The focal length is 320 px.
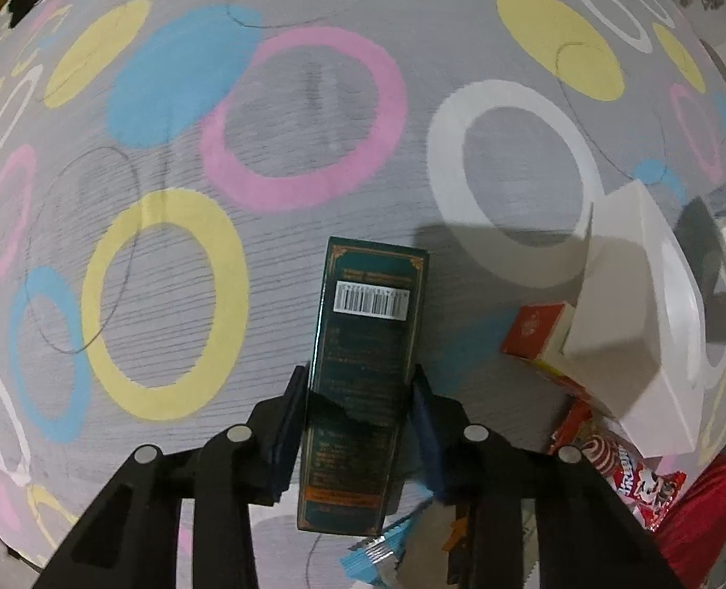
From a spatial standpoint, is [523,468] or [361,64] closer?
[523,468]

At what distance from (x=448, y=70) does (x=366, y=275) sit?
0.121 meters

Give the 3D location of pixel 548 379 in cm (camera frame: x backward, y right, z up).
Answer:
(-13.2, 9.0, -4.1)

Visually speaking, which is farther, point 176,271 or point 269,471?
point 176,271

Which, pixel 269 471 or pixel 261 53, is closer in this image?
pixel 269 471

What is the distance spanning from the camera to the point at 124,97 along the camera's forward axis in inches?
4.83

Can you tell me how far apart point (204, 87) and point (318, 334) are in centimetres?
14.1

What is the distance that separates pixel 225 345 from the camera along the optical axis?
12.6 cm

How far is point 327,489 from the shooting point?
104mm

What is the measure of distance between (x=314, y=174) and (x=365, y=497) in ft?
0.437

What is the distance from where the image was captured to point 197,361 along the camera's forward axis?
125 mm

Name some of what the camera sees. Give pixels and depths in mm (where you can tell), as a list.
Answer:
- long dark green box (366, 360): 109 mm
- white moulded tray (630, 319)
- blue wrapper (372, 552): 124 mm
- grey ringed bedspread (309, 100): 129 mm
- red-orange small box (538, 328): 108 mm
- red snack wrapper (626, 473)

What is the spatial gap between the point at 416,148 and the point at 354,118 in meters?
0.032

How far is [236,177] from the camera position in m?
0.127

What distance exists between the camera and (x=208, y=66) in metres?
0.126

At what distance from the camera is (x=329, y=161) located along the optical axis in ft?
0.423

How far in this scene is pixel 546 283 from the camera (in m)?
0.133

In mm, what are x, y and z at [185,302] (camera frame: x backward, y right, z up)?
(-125, -78, -4)
